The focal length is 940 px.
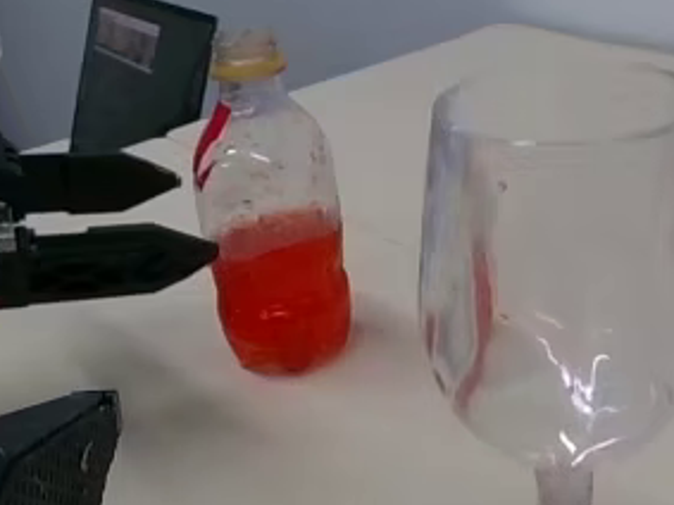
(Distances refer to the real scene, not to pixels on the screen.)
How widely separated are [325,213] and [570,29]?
572mm

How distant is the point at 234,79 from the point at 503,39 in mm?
580

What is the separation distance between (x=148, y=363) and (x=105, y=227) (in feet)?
0.325

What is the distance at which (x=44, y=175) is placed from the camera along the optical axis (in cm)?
40.2

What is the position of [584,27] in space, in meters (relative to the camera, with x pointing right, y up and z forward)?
(0.233, 0.210, 0.901)

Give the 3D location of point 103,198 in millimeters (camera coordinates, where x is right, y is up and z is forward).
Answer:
(-108, 24, 439)

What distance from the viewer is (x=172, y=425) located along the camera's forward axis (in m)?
0.412

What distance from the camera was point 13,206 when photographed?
37.9 centimetres

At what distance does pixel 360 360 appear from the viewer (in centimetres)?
44.4

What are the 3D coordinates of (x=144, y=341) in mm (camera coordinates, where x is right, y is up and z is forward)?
(-98, -46, 479)

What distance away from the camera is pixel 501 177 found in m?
0.184

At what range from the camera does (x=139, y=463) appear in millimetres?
390

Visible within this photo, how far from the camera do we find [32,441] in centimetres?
7.8

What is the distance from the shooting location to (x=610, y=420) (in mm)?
205

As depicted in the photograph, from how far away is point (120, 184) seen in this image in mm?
444
